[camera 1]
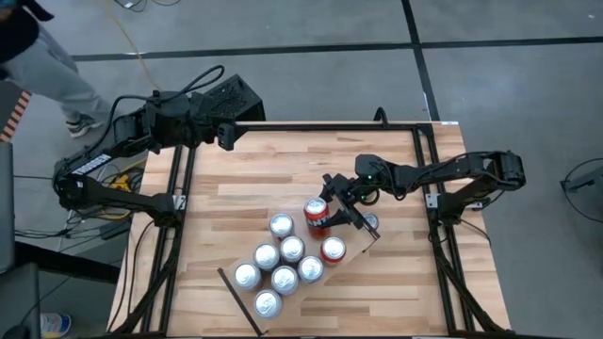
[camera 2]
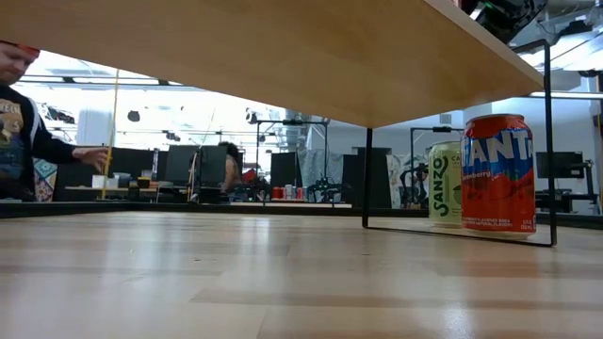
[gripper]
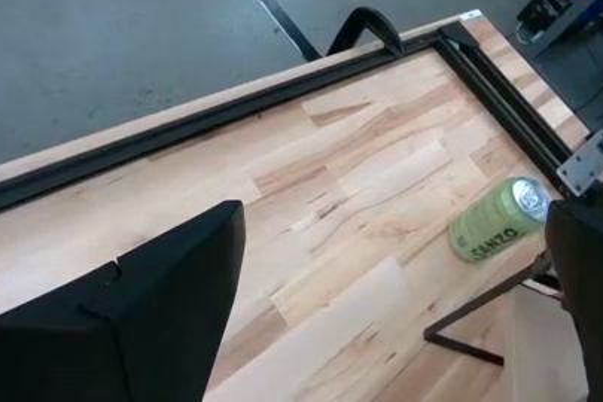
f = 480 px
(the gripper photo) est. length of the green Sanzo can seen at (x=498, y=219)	0.134 m
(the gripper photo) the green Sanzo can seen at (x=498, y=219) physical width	0.066 m
